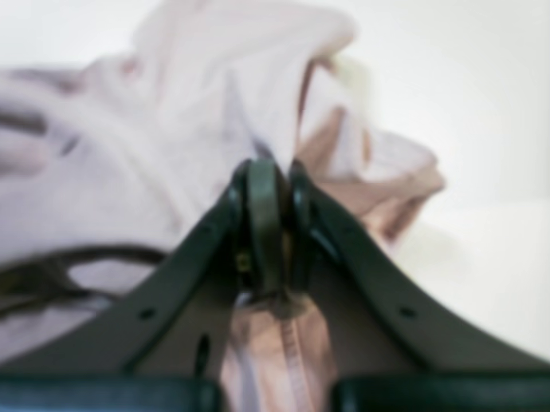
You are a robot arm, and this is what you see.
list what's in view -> crumpled mauve cloth, dark gripper fingers, white surface
The spot at (85, 171) is how far from the point at (82, 144) (centimetres)? -> 1.3
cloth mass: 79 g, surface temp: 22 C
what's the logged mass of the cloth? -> 79 g
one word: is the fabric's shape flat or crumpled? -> crumpled
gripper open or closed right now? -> closed, fingertips together
What's the range from the camera to the spot at (85, 171) (centimetres)? -> 14.3
